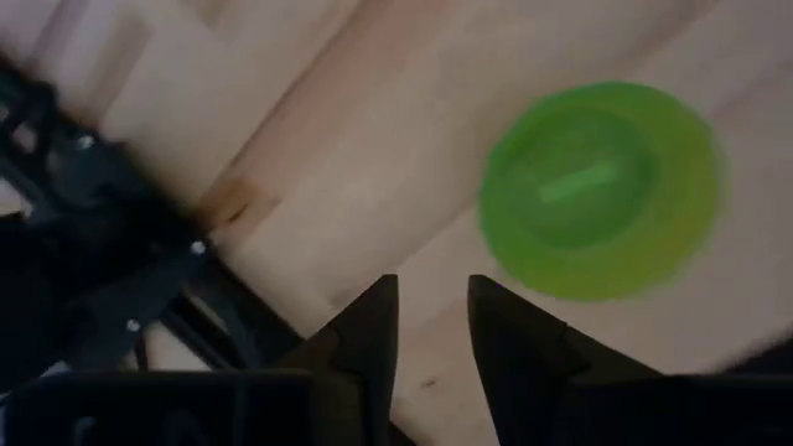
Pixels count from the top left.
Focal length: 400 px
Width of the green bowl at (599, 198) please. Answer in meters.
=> Close to 0.148 m.
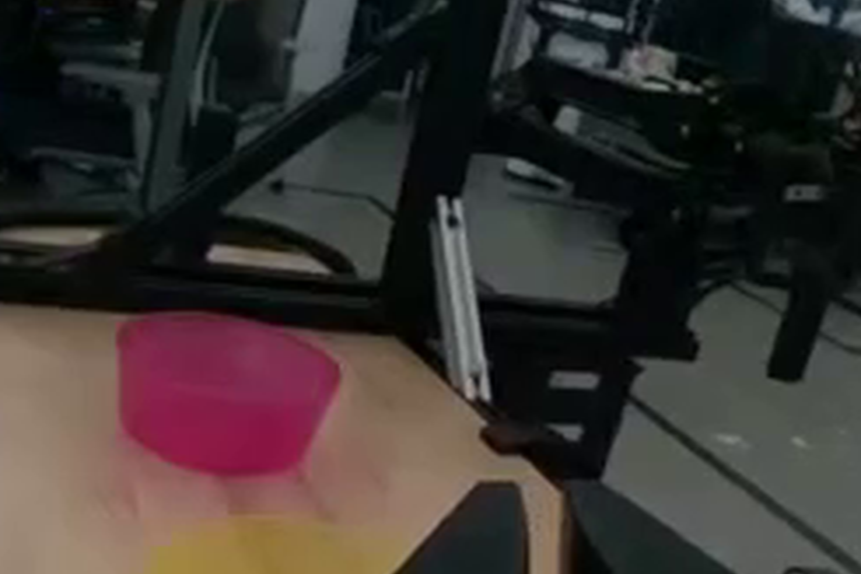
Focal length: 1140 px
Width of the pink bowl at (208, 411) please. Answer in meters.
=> Close to 0.108 m.
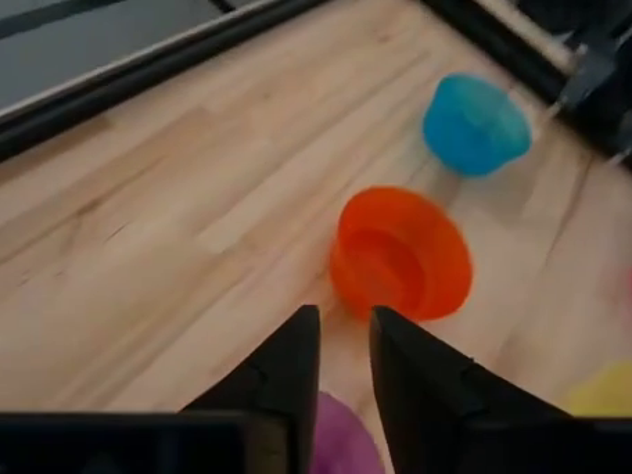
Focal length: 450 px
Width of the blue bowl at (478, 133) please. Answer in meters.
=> Close to 0.108 m.
